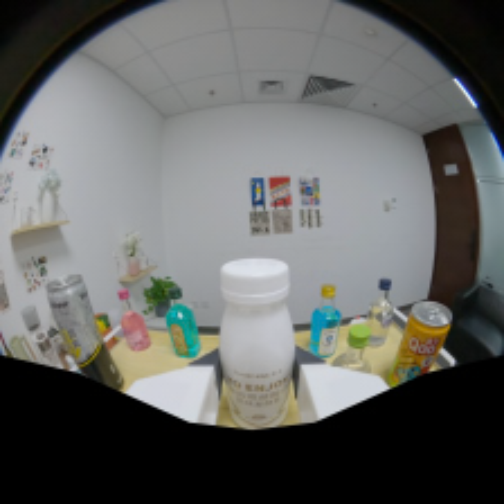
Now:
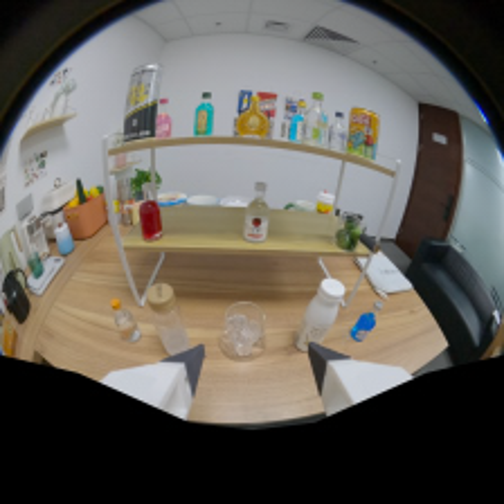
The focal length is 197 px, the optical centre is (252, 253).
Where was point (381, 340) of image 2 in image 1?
out of view
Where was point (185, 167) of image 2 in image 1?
[206, 269]
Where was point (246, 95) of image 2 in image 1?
[258, 183]
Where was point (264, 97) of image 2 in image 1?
[277, 183]
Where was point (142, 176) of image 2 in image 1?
[159, 287]
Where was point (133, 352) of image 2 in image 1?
out of view
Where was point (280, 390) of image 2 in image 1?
out of view
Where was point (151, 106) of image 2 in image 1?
[95, 362]
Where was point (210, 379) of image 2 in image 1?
out of view
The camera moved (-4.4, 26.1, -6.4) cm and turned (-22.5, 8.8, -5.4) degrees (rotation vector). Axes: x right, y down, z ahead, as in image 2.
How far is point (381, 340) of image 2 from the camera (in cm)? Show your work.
Same point in image 1: out of view, so can't triangulate
Depth ≈ 33.9 cm
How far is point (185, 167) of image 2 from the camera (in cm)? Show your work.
Same point in image 1: (206, 269)
Lens distortion: too large to triangulate
Depth ≈ 186.8 cm
